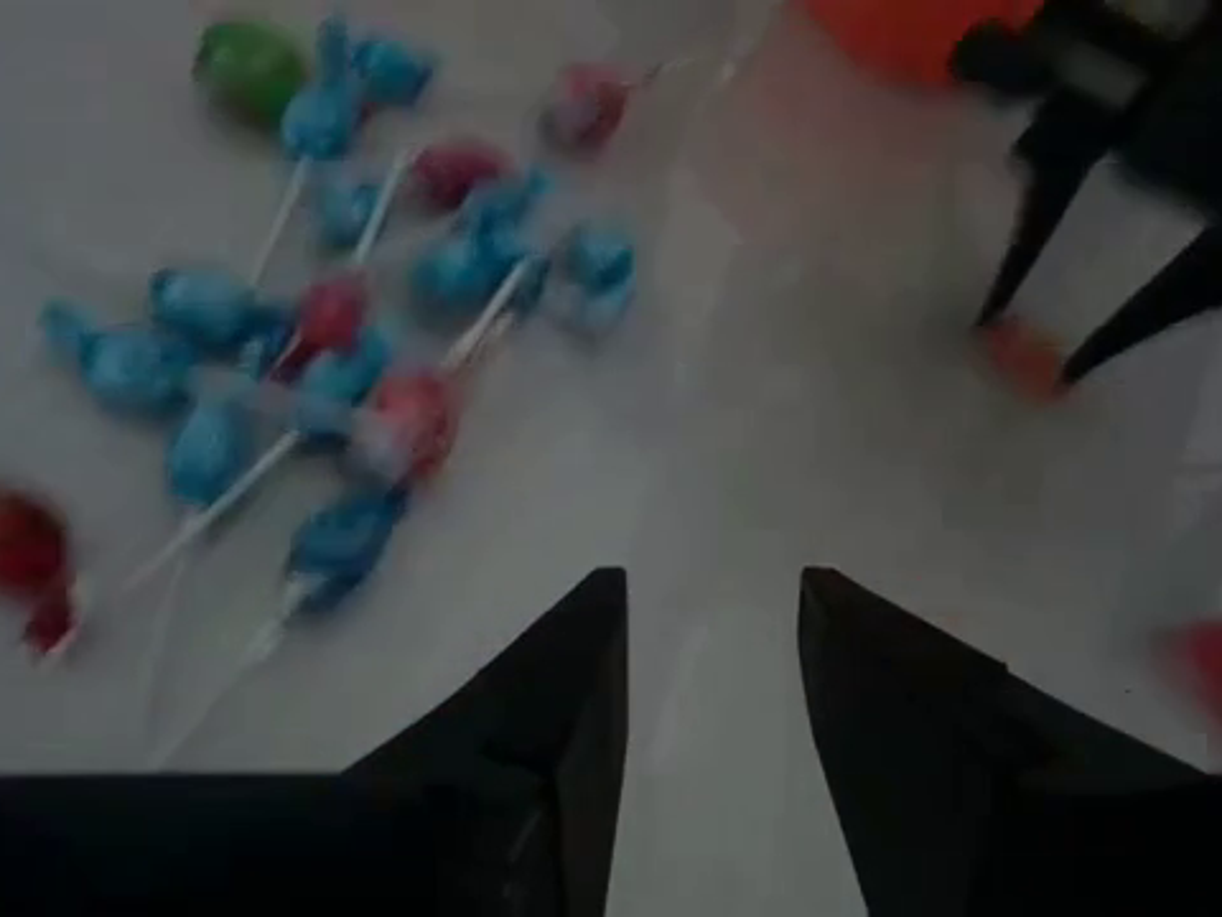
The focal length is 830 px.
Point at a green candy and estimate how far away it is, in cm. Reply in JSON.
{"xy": [248, 59], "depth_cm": 25.3}
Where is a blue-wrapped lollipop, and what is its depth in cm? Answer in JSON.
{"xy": [136, 365], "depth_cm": 19.9}
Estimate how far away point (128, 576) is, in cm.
18.9
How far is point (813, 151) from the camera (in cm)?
37.1
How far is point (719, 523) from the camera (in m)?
0.254
